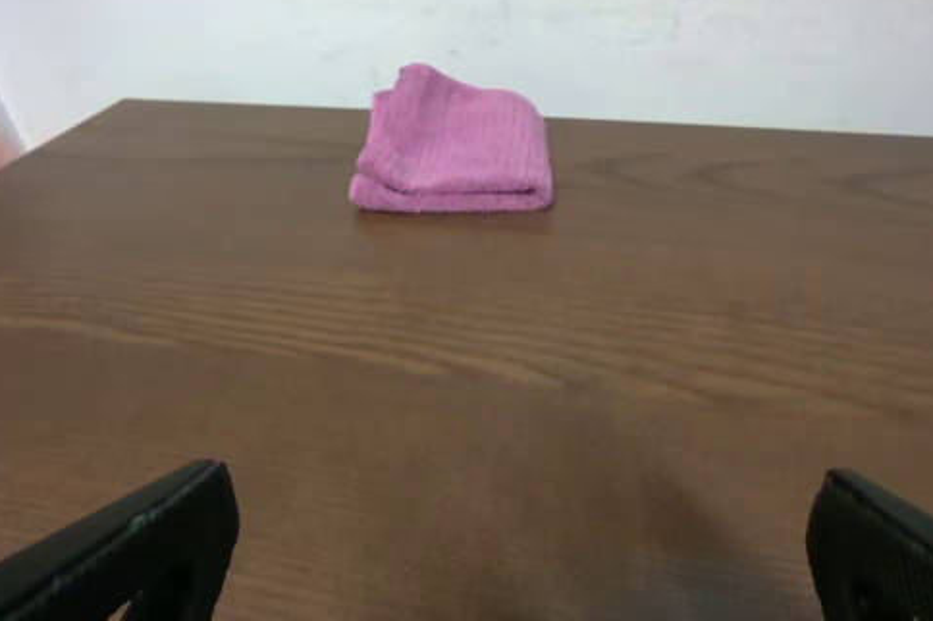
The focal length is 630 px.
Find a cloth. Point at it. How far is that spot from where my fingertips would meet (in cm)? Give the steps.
Where the fingertips would meet: at (510, 496), depth ≈ 9.5 cm
Cloth: at (455, 151), depth ≈ 48.4 cm
Forward = object depth − fingertip depth = 48.4 − 9.5 = 38.9 cm
Right of the fingertips ≈ -4.6 cm
Down from the fingertips ≈ -12.9 cm
Total distance = √(forward² + right² + down²) = √(38.9² + (-4.6)² + (-12.9)²) = 41.2 cm
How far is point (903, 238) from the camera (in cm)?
43.5
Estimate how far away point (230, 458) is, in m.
0.295
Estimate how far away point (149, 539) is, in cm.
7.5
